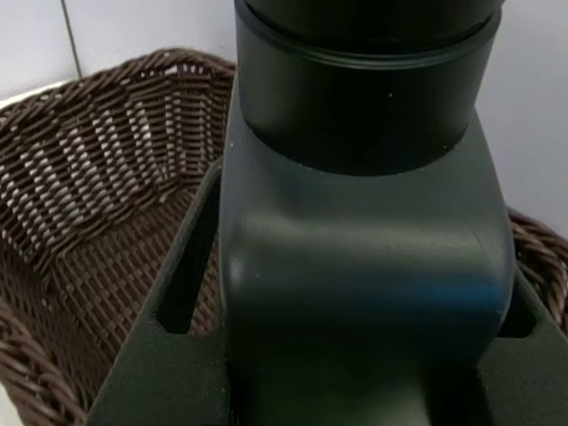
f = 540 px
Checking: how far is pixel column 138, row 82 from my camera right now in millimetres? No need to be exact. 375
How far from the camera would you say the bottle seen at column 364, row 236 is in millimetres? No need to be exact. 69
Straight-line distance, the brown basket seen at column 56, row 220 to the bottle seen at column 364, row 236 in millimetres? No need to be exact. 328
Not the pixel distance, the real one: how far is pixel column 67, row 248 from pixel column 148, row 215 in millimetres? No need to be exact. 60
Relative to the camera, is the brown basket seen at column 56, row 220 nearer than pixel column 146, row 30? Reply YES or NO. YES.
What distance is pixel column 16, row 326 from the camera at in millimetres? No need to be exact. 208
